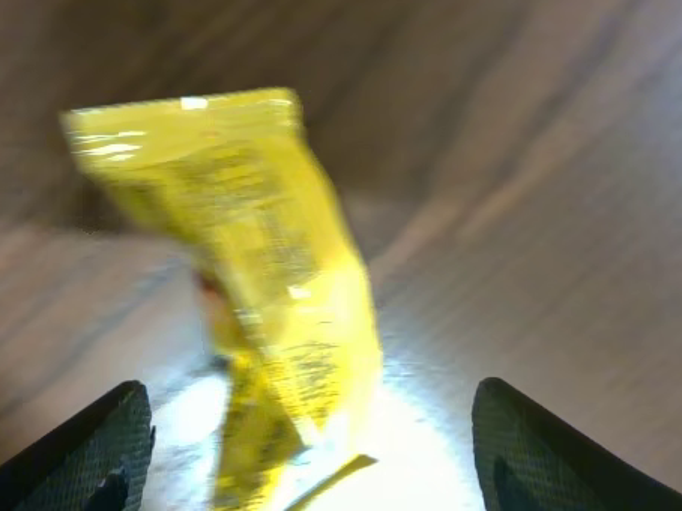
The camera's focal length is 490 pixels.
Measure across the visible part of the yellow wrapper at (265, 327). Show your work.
True size ≈ 9.7 cm
Endpoints: (175, 100), (326, 478)
Apparent size = √((326 - 175)² + (478 - 100)²) = 407 px
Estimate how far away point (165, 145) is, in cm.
10.1
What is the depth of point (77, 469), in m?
0.071
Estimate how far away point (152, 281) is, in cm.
13.6
